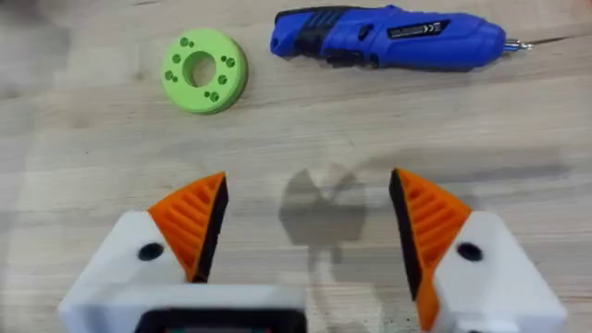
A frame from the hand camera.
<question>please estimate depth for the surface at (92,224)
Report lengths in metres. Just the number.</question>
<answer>0.389</answer>
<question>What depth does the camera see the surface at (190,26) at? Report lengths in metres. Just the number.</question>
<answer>0.377</answer>
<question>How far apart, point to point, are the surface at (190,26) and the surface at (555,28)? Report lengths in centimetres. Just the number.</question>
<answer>36.4</answer>
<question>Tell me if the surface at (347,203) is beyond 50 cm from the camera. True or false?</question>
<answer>false</answer>
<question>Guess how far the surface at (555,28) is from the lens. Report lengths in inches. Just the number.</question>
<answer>12.2</answer>
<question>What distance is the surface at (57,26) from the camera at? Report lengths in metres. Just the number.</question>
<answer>0.409</answer>
